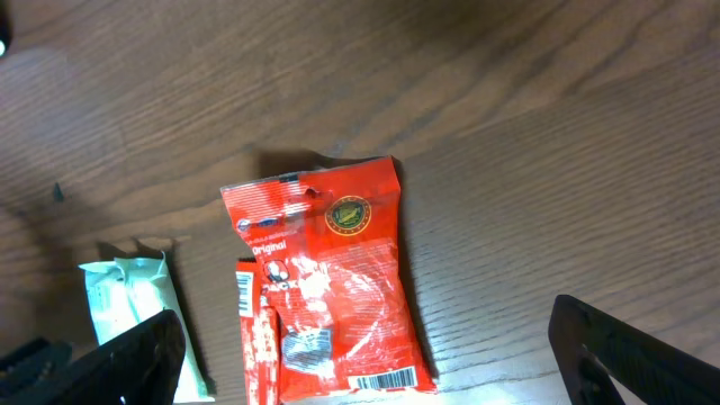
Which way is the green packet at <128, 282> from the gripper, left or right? Left
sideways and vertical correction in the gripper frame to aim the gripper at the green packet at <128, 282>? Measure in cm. Left: 17.6 cm; down: 10.1 cm
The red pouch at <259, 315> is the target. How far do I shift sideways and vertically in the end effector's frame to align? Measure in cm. Left: 7.3 cm; down: 11.8 cm
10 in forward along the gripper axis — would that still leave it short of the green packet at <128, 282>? No
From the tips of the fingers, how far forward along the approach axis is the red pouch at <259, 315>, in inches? About 5.4 in
